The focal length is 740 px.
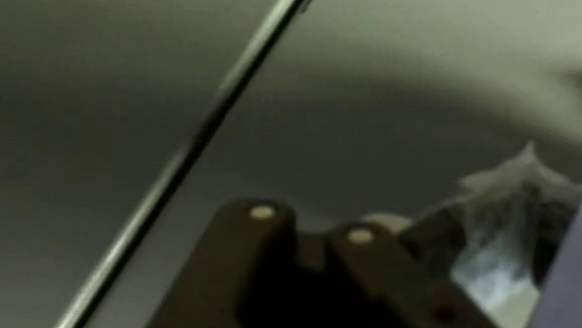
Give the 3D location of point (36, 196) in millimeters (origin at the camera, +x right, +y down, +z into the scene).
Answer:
(-65, 8, 201)

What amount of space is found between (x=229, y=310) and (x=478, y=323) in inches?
1.36

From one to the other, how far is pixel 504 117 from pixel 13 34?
142 mm

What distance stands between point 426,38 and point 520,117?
34mm

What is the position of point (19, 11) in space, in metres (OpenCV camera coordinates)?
(-0.079, -0.045, 0.225)

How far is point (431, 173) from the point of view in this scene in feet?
0.590

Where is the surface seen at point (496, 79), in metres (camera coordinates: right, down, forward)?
(0.053, -0.022, 0.186)

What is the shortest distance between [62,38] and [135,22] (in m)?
0.021

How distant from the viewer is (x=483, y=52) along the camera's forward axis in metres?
0.190

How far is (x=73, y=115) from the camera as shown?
20.7cm

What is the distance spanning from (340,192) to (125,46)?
0.251 feet

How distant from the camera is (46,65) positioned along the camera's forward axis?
215mm

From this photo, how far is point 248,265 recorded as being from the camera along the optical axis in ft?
0.377

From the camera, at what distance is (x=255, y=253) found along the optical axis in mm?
118

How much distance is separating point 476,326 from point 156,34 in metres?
0.147

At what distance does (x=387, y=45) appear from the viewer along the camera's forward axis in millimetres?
196

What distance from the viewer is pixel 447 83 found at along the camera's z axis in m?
0.189

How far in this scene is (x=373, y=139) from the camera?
18.7 centimetres
